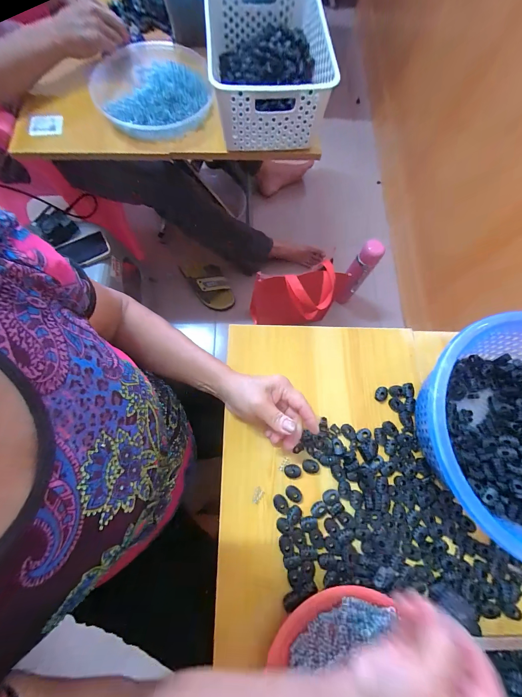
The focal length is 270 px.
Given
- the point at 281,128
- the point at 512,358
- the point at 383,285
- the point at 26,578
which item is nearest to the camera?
the point at 26,578

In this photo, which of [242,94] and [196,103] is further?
[196,103]

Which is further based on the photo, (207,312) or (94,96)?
(207,312)

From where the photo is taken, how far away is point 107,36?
0.541 m

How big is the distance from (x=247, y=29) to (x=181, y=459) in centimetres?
84.0

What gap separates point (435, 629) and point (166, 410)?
1.184 ft

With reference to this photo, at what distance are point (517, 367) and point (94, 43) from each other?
36.92 inches

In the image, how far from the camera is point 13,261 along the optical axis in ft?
0.669

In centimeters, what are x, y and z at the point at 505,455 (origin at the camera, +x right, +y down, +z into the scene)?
(32.5, 14.3, 35.6)

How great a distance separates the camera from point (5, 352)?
7.26 inches

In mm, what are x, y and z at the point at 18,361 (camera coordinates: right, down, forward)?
(-172, 9, 190)

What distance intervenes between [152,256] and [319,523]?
87.3 cm

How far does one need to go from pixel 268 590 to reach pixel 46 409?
320 mm

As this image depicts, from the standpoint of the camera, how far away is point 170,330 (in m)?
0.370

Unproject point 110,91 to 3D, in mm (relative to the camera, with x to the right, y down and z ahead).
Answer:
(-292, -501, 520)

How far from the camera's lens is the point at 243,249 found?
2.948 ft

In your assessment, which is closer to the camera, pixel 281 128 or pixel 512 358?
pixel 512 358

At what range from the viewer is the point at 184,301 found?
0.968 metres

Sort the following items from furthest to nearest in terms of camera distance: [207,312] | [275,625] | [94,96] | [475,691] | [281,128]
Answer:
[207,312]
[94,96]
[281,128]
[275,625]
[475,691]

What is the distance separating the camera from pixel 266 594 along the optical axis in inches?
12.48

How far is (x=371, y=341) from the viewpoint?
43.7 centimetres

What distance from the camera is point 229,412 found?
1.231 feet

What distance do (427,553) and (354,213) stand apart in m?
1.554
